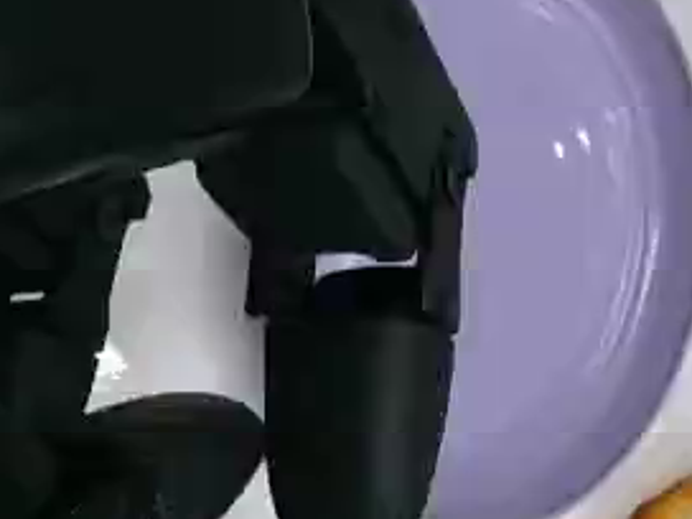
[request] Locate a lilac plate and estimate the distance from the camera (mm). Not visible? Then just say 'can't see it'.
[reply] [596, 199], 362 millimetres
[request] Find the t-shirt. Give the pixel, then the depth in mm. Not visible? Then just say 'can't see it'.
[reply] can't see it
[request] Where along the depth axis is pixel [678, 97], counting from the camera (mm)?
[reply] 361
